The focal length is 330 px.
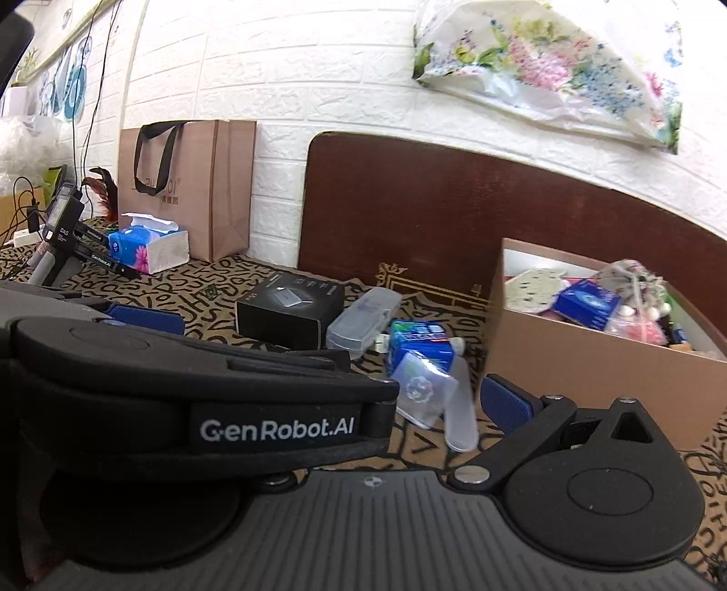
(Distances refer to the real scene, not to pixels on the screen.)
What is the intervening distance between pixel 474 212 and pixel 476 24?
0.972 feet

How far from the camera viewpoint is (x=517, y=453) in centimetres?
6.3

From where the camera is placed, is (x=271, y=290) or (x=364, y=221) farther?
(x=364, y=221)

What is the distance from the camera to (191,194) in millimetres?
517

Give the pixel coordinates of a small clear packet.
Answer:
(425, 393)

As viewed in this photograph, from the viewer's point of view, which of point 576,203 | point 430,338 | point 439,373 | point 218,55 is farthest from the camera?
point 218,55

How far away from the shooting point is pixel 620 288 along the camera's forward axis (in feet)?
1.026

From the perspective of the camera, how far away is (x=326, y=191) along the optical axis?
0.561 m

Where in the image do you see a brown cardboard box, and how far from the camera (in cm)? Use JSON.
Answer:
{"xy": [590, 377], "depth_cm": 24.2}

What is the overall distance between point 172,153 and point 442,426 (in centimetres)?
61.3

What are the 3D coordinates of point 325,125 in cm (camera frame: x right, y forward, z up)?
(-8.3, 53.7, 29.5)

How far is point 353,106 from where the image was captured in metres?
0.513

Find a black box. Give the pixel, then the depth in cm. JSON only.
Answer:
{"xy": [290, 307], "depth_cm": 35.8}

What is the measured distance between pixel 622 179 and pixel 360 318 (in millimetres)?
469

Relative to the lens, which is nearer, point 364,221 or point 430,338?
point 430,338

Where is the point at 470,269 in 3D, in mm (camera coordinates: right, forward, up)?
(154, 518, 40)

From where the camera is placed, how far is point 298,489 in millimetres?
54

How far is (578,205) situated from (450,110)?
24.6 cm

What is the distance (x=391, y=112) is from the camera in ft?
1.636

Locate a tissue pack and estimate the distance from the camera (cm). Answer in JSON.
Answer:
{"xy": [147, 247], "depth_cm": 45.4}

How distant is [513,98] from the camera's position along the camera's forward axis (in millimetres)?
425

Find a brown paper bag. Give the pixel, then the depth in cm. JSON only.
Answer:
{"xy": [191, 187], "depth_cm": 51.3}

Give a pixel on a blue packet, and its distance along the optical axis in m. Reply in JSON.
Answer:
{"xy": [420, 340], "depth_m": 0.312}
